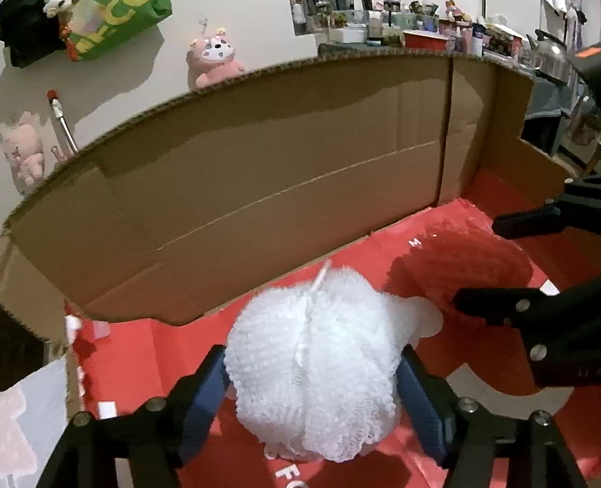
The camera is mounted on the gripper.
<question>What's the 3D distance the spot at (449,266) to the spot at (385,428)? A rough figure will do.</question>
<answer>10 centimeters</answer>
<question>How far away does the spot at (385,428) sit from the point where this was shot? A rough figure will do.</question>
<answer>9 centimeters</answer>
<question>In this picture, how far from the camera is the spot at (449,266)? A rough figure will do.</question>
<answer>15 centimeters</answer>
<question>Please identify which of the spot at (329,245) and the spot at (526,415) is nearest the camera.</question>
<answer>the spot at (526,415)</answer>
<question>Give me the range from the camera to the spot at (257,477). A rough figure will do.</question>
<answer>11 centimeters</answer>
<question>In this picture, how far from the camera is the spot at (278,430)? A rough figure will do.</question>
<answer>9 centimeters</answer>
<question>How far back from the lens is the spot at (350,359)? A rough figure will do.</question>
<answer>9 centimeters</answer>
